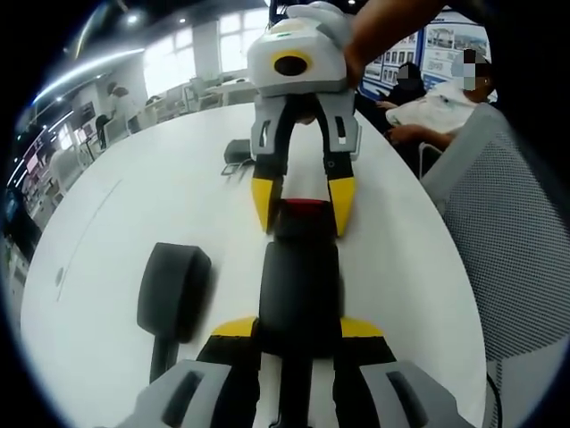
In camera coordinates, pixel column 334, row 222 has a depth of 16.1 cm.
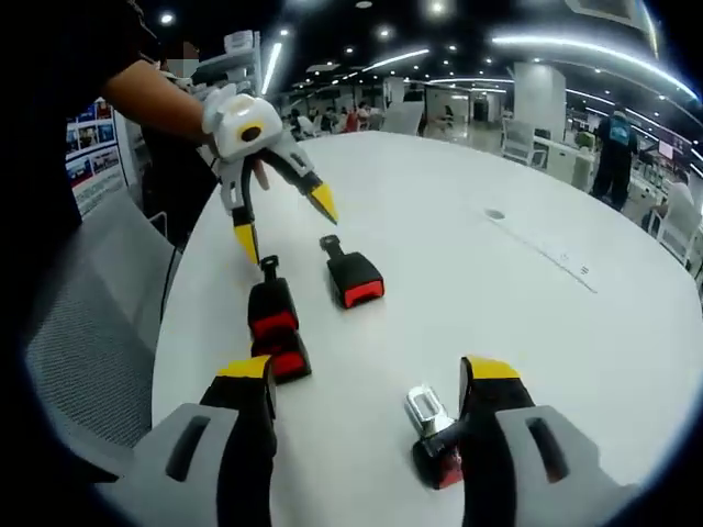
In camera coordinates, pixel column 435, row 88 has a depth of 421.9 cm.
